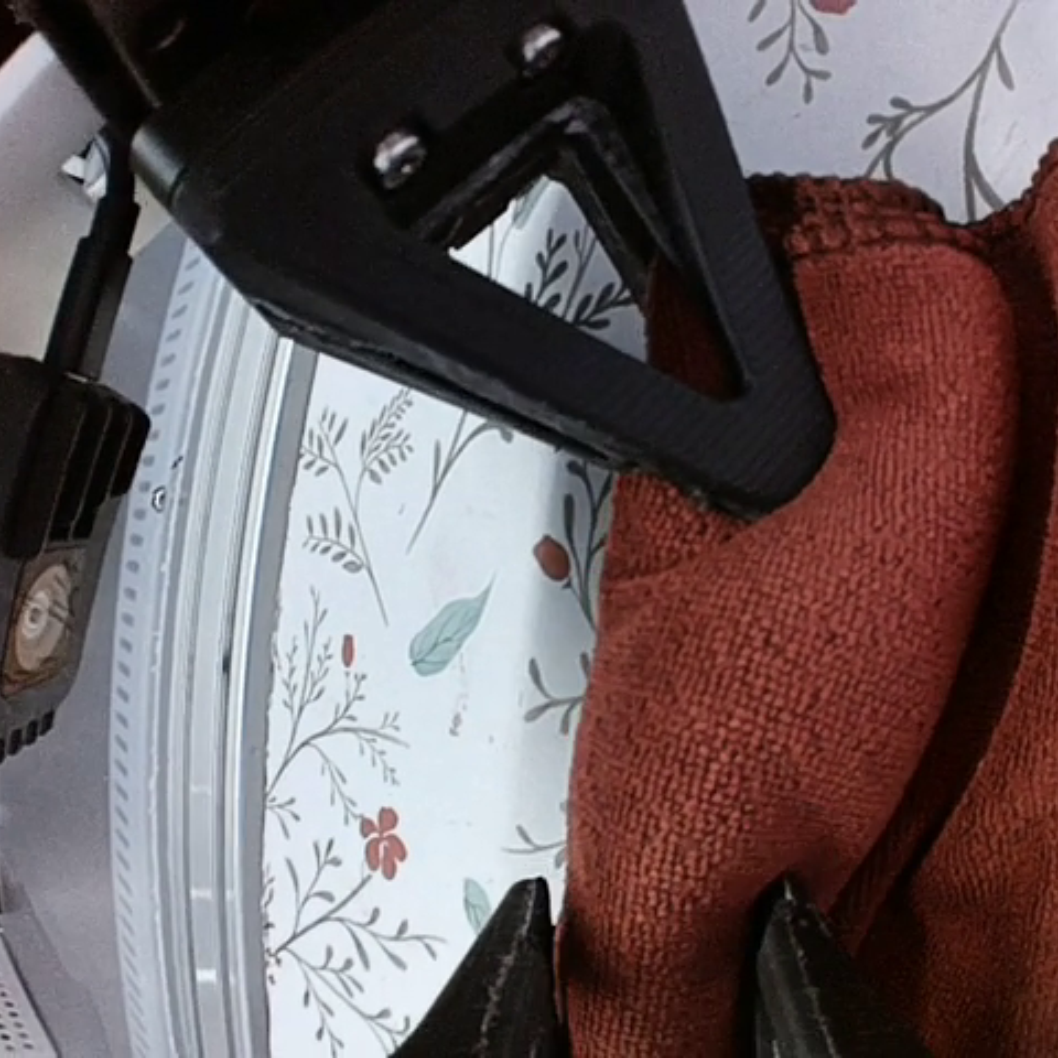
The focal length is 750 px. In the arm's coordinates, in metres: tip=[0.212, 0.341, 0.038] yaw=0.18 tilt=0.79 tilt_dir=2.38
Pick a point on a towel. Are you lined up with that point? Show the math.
Towel: pixel (1008, 688)
Where the gripper would land if lowered straight down: (652, 909)
Offset right in the image ≈ 0.046 m
Offset up in the image ≈ 0.028 m
Image right, in the arm's axes = (cos(yaw), sin(yaw)) = (cos(0.18), sin(0.18)) = (0.984, 0.179)
Image up, in the arm's axes = (-sin(yaw), cos(yaw)) = (-0.179, 0.984)
Move = offset right × image right + offset up × image up = 0.046 × (0.984, 0.179) + 0.028 × (-0.179, 0.984) = (0.040, 0.036) m
New position = tip + move = (0.212, 0.341) + (0.040, 0.036) = (0.252, 0.377) m
Length of the move = √(0.040² + 0.036²) = 0.054 m
Lined up (within 0.02 m)? 0.054 ≥ 0.02, so no
